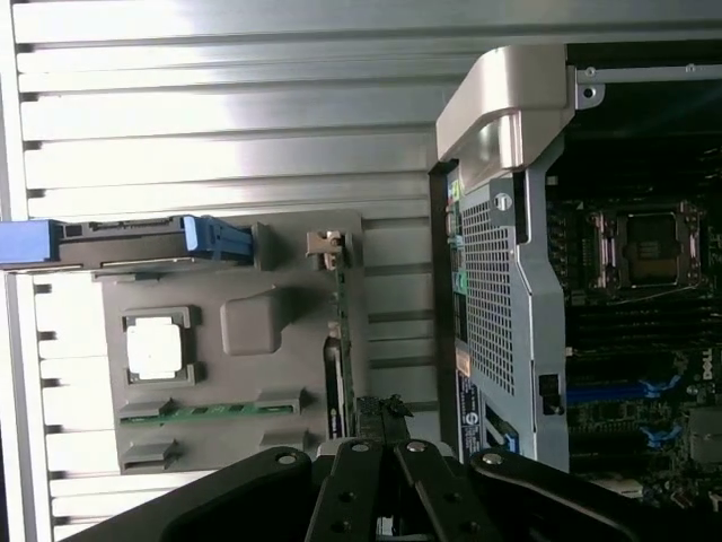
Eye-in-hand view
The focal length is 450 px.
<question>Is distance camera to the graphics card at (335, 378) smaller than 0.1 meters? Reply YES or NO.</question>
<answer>NO.</answer>
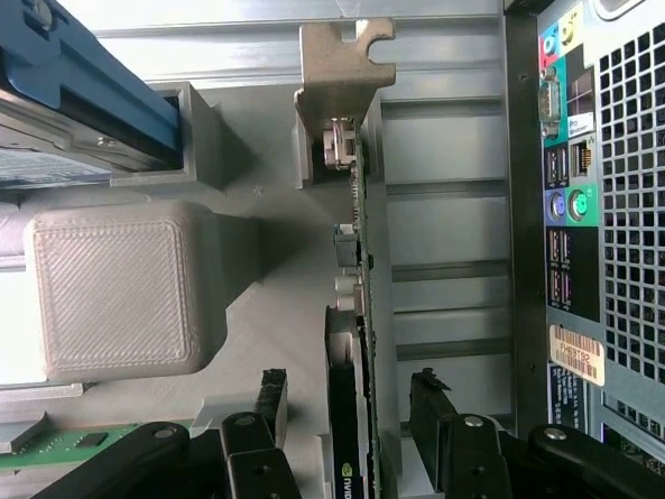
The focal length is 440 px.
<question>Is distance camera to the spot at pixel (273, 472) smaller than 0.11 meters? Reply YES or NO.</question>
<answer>YES.</answer>
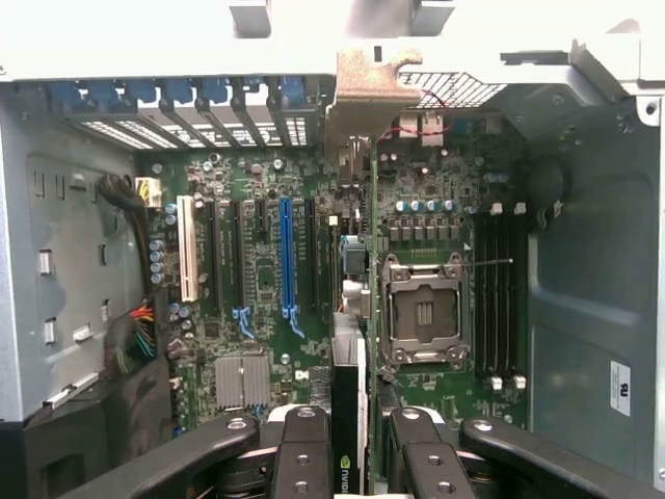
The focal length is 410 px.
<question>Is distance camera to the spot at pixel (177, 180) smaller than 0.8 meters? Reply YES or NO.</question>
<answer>YES.</answer>
